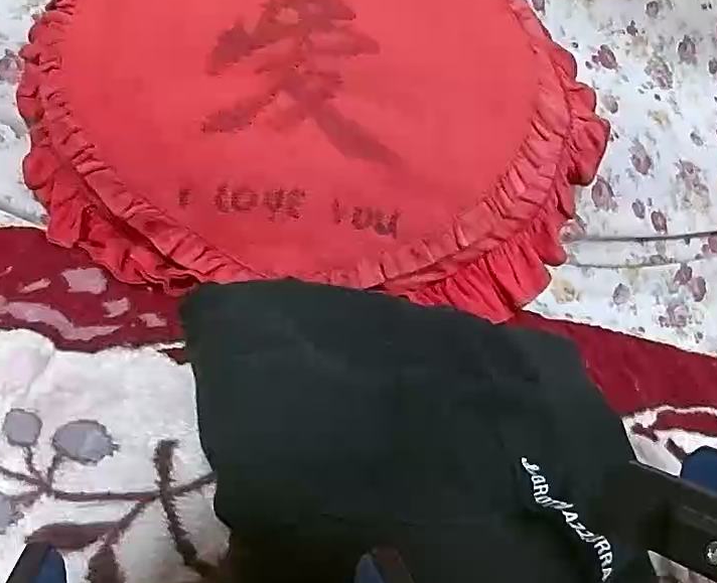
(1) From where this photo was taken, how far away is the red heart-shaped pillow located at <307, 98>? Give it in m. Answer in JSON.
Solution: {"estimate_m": 0.372}
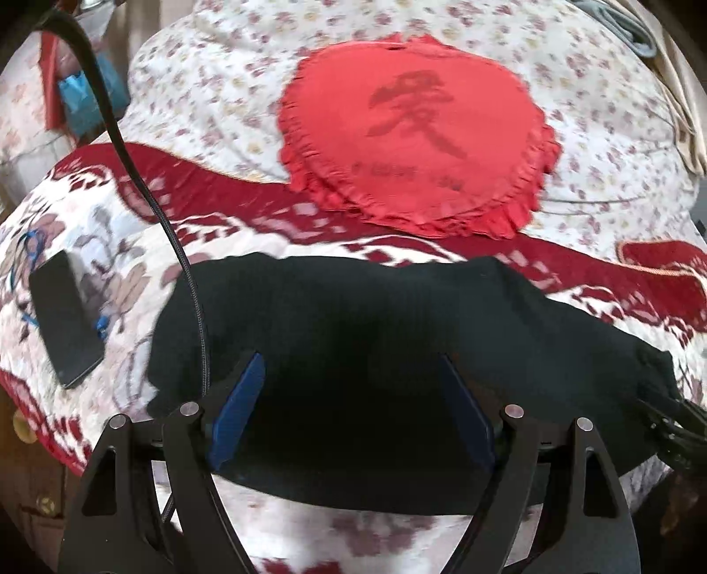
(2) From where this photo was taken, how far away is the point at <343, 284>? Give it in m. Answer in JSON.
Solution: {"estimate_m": 0.188}
